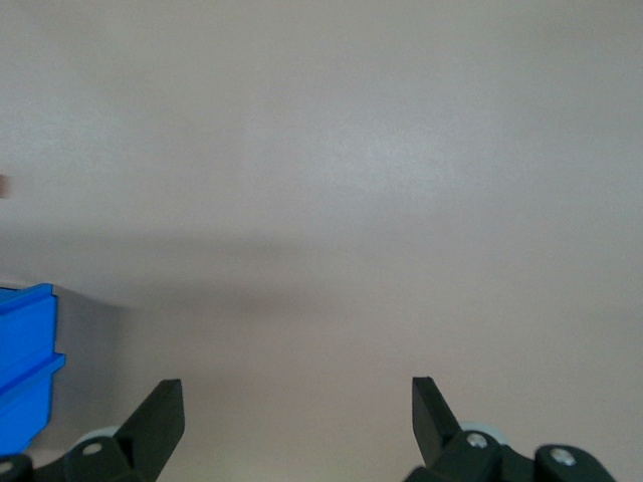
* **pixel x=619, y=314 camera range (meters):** 0.639
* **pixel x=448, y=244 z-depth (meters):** 0.621
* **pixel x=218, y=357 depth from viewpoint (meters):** 0.641
